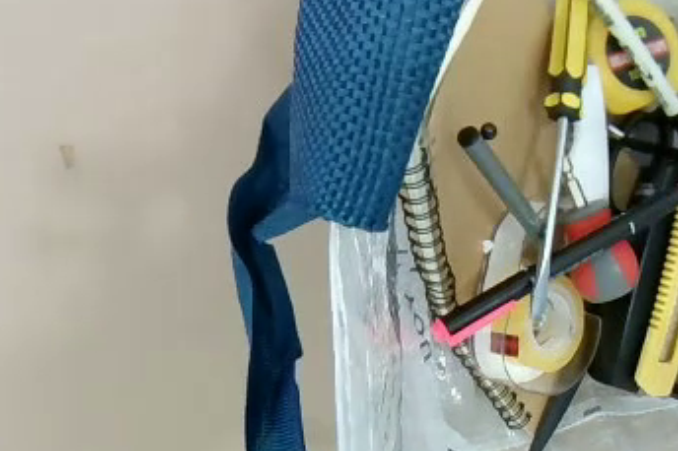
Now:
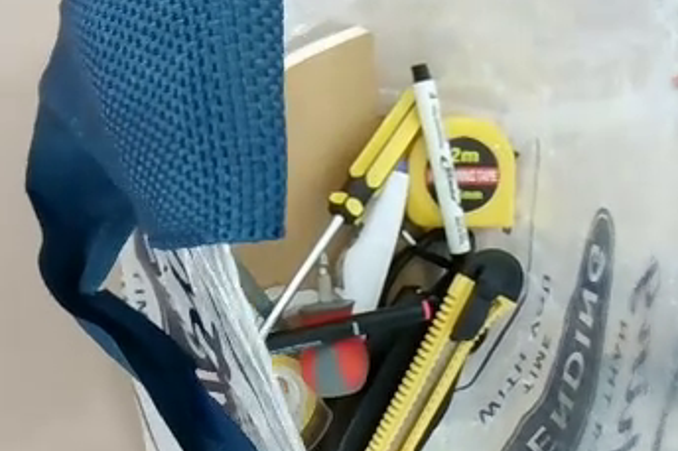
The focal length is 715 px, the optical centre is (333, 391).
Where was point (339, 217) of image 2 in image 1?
[564, 119]
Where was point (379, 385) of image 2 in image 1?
[645, 270]
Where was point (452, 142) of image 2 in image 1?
[628, 22]
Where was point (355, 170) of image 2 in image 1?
[554, 70]
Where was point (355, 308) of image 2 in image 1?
[596, 200]
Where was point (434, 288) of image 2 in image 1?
[666, 164]
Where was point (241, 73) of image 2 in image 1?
moved
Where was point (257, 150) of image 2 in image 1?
moved
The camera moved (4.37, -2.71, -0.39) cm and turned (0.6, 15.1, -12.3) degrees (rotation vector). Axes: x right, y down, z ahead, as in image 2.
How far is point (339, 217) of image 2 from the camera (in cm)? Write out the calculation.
In image 1: (564, 119)
Lens distortion: too large to triangulate
Estimated depth ≈ 32.4 cm
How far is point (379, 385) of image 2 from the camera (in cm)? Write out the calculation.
In image 1: (645, 270)
Lens distortion: too large to triangulate
Estimated depth ≈ 32.8 cm
